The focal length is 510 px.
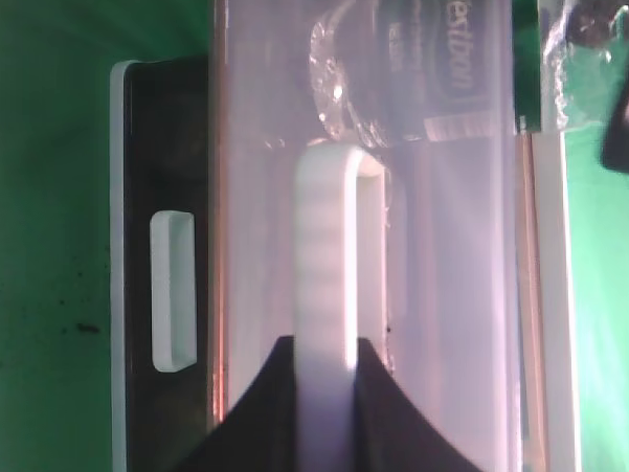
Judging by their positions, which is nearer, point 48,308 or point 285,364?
point 285,364

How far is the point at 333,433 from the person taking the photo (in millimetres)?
97

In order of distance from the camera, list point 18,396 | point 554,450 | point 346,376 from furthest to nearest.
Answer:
point 18,396, point 554,450, point 346,376

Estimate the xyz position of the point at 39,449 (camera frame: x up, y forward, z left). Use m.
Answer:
(-0.129, 0.321, 0.167)

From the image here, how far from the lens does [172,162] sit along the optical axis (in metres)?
0.353

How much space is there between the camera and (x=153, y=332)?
33.7 cm

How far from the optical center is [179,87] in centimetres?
35.7

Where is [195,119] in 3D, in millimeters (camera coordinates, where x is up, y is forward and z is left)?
(79, 350, 81)

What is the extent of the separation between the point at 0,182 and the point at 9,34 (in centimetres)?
9.4

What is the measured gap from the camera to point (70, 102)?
1.187 feet

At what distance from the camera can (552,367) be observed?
0.263m

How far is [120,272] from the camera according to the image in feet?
1.153

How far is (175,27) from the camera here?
0.490m

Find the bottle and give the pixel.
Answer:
(427, 62)

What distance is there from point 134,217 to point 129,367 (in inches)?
3.96

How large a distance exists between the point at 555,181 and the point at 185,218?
0.746 ft

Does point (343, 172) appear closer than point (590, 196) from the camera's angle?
Yes

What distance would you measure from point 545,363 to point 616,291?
22.5 centimetres
